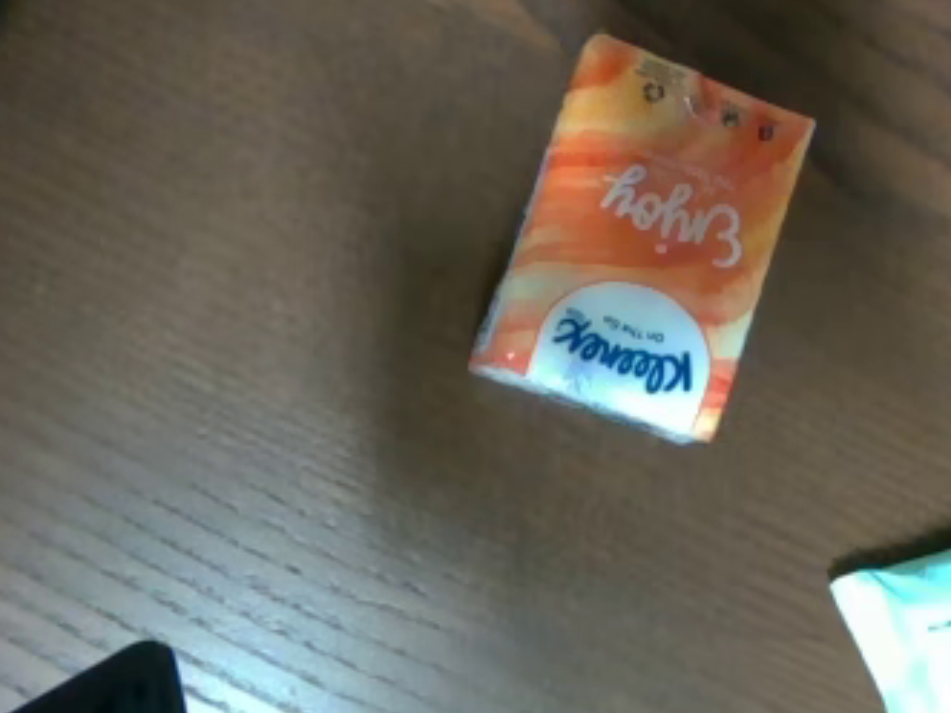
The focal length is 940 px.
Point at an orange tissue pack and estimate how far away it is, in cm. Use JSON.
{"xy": [627, 294], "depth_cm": 19.1}
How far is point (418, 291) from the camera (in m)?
0.214
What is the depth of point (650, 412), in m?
0.191
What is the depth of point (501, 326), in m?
0.192
